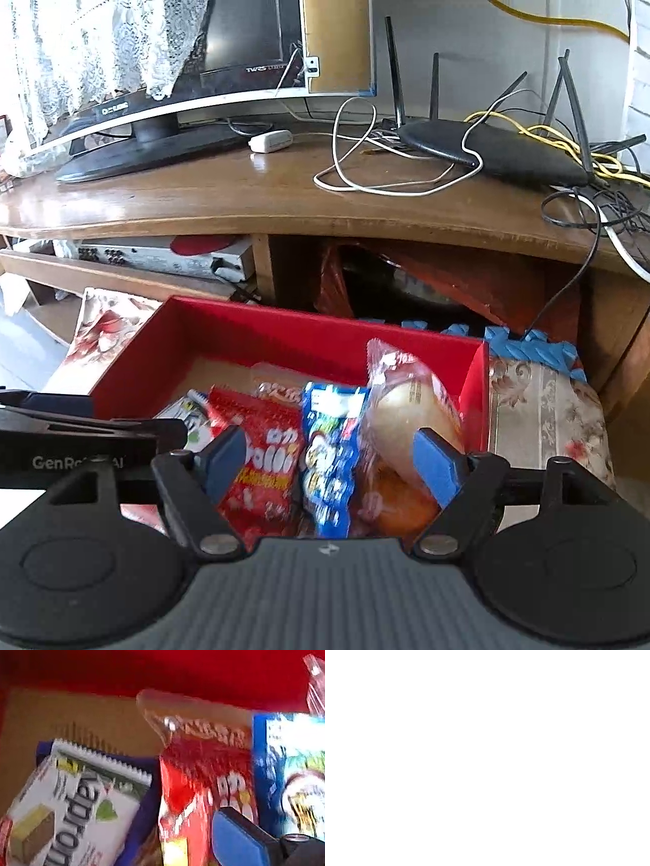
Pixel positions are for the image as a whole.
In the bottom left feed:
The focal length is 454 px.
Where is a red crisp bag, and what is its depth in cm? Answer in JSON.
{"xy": [204, 792], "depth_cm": 20.5}
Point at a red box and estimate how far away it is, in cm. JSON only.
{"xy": [82, 653], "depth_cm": 28.6}
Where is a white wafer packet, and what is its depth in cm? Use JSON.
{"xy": [70, 829], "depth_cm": 21.6}
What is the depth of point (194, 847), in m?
0.195
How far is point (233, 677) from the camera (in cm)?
29.7
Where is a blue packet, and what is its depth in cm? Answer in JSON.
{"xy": [306, 781], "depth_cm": 21.4}
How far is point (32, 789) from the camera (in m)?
0.226
